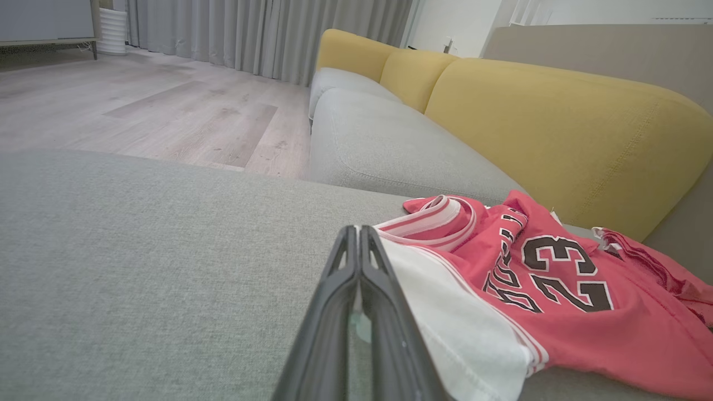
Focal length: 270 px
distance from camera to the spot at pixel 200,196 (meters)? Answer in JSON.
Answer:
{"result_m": 0.271}
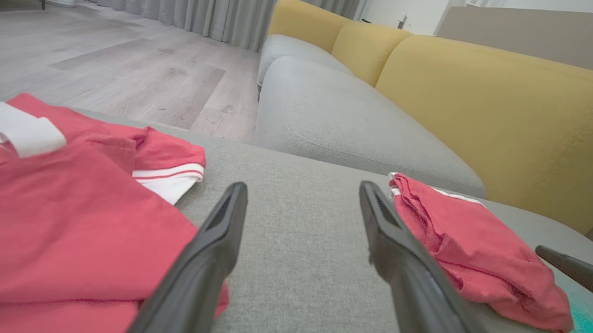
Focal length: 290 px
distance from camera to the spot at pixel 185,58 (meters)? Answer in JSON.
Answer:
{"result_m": 2.131}
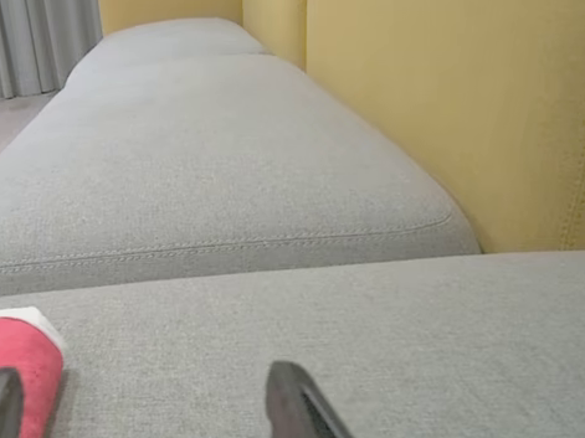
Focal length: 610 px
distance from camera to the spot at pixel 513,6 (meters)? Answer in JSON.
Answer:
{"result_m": 0.625}
